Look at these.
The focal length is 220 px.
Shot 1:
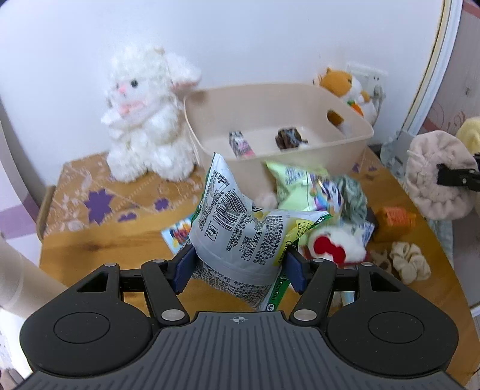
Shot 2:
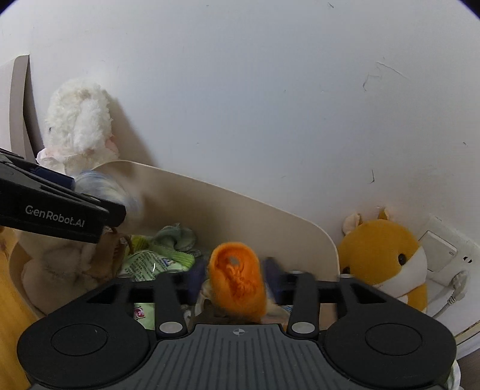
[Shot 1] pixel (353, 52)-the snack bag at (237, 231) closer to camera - The snack bag at (237, 231)
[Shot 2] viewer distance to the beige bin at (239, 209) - 22.3 centimetres
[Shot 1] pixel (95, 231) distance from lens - 28.5 centimetres
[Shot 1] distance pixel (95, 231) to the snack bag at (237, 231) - 27.8 centimetres
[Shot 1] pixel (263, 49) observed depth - 40.8 centimetres
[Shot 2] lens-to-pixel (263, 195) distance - 24.9 centimetres
